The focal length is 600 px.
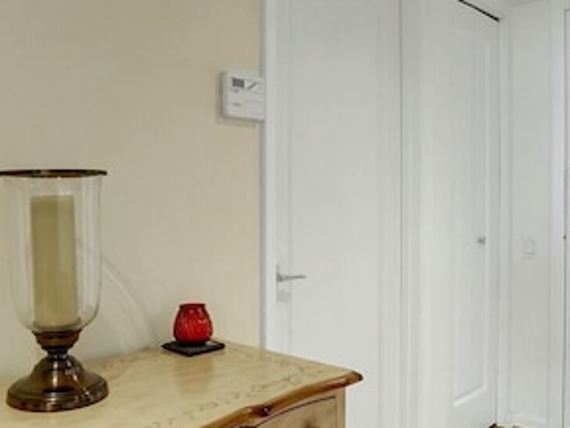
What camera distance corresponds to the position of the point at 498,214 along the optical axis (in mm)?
3267

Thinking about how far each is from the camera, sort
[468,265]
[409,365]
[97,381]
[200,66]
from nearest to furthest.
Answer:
[97,381]
[200,66]
[409,365]
[468,265]

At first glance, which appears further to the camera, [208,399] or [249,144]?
[249,144]

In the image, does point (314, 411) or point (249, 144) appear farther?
point (249, 144)

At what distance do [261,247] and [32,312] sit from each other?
0.82 metres

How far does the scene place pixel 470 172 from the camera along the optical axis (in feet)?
9.87

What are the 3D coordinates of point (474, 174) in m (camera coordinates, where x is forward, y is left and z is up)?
(3.04, -0.95, 0.21)

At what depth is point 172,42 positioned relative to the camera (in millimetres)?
1518

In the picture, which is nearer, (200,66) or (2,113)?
(2,113)

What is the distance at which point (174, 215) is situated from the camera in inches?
61.0

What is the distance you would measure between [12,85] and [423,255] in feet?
5.89

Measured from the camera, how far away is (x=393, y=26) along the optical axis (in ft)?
8.13

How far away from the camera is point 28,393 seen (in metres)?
1.03

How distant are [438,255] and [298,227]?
873 millimetres

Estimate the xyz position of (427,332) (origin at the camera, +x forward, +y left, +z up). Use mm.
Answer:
(2564, -595, -493)

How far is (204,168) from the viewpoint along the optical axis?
5.32ft

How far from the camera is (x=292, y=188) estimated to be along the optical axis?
2.04 m

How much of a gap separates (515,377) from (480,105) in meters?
1.48

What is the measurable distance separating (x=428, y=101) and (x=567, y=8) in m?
1.14

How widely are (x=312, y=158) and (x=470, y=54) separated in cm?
135

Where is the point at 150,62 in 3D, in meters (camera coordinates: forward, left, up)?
(1.47, 0.34, 0.38)

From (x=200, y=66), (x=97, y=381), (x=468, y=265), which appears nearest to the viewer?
(x=97, y=381)

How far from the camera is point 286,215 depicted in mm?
2016
